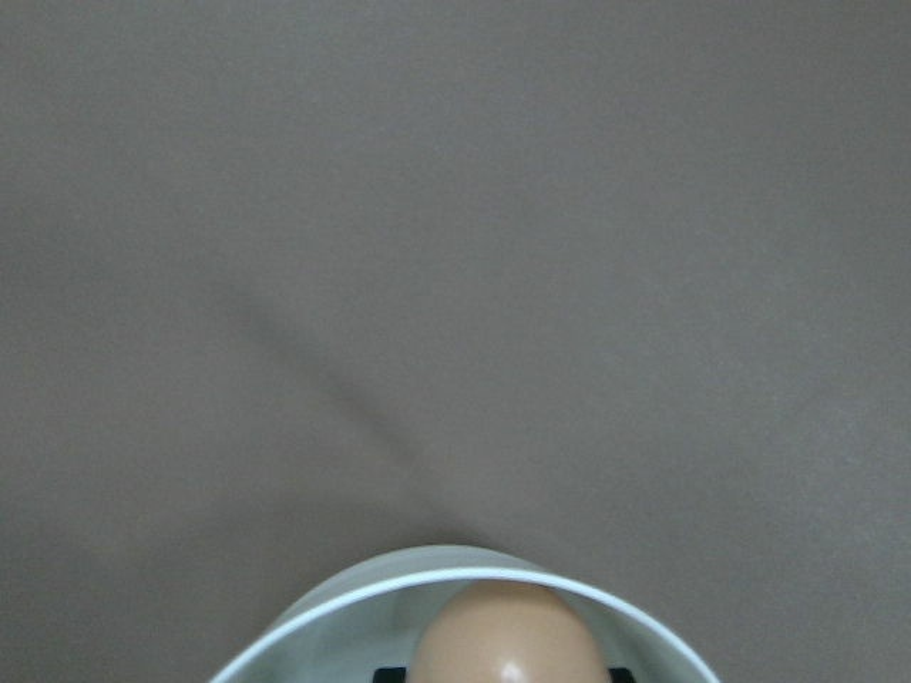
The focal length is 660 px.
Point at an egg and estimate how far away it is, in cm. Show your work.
Location: (506, 642)
Opposite edges: (426, 631), (590, 631)
Size in the image = 590 - 426 = 164 px
Real size ≈ 3.5 cm
Depth = focal length × real size / size in the image = 660 × 3.5 / 164 = 14.1 cm
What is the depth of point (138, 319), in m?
0.148
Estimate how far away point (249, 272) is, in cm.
15.1
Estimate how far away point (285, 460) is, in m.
0.154
